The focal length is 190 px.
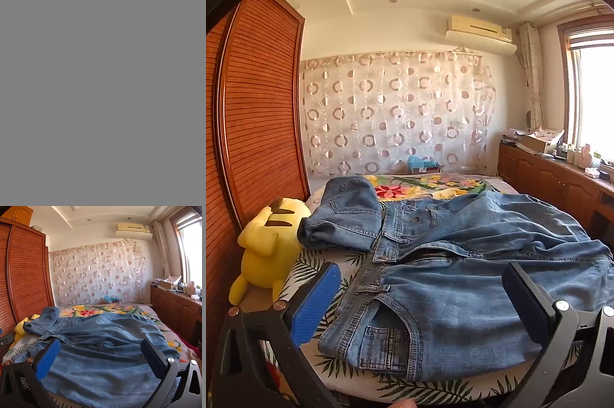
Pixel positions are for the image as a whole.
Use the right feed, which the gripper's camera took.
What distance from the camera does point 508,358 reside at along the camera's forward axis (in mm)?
138

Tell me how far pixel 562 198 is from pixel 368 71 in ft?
7.287

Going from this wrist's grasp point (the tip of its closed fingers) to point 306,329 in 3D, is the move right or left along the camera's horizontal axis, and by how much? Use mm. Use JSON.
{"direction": "left", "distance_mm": 54}

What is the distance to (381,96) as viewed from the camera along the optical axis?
71.59 inches

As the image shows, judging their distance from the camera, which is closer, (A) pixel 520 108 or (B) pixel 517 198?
(B) pixel 517 198

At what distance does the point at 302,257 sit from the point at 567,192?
65.72 inches

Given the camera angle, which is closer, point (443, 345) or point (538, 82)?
point (443, 345)

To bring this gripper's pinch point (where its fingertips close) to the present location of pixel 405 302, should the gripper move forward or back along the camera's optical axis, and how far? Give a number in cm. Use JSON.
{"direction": "forward", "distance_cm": 9.2}

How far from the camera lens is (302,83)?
1.655m

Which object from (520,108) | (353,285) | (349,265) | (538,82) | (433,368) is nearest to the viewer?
(433,368)

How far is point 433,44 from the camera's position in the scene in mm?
1606

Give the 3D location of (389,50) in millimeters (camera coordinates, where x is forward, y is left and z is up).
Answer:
(1612, 255, 1659)

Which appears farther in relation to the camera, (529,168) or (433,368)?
(529,168)

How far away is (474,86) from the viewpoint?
182.1 centimetres

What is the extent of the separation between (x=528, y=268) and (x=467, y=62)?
2277mm

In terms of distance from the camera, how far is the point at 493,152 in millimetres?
2147

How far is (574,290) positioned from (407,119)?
205.0cm

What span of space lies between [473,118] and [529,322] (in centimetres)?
225.7

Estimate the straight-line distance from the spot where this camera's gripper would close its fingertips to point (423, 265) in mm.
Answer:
163

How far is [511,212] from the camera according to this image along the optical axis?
41.7cm

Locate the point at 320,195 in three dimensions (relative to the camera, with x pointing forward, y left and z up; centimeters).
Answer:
(114.3, 57.2, 5.8)

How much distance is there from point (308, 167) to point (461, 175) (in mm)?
1715

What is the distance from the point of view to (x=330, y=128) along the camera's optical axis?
1.907 m

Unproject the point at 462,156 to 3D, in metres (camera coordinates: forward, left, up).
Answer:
(2.128, -0.589, 0.552)

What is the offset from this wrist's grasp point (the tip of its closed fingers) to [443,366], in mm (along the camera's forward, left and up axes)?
(15, -23, -126)

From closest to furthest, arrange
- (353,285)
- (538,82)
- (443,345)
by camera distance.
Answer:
(443,345)
(353,285)
(538,82)

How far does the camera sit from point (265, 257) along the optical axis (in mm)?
440
